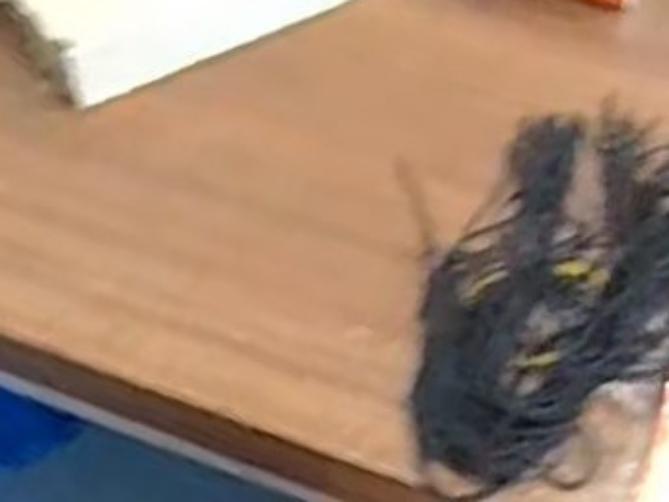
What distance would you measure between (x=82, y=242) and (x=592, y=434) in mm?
197

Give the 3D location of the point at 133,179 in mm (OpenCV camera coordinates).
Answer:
(-76, -27, 472)

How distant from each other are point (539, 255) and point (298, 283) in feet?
0.289

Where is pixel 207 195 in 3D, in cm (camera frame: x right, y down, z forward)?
(-4.8, -2.1, 46.5)

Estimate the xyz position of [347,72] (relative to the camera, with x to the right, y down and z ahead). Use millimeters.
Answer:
(5, -72, 492)

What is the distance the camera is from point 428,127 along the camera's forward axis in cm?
47.9

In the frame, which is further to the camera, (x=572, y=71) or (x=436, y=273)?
(x=572, y=71)

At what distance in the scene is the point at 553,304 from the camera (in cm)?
42.0

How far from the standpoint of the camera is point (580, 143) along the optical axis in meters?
0.470

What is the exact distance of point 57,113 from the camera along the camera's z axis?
0.493m

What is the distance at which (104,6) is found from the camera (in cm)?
48.9

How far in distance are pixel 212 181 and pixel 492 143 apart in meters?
0.110

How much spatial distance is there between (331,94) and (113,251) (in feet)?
0.347

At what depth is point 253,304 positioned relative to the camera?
0.440 metres

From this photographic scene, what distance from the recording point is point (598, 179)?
0.457 m

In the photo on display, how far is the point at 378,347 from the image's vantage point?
0.427 m

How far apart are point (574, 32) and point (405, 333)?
0.167m

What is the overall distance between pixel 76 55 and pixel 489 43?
16.7 centimetres

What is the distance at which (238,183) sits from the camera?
0.467 m

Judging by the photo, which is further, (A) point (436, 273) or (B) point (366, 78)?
(B) point (366, 78)

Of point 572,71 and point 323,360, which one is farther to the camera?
point 572,71
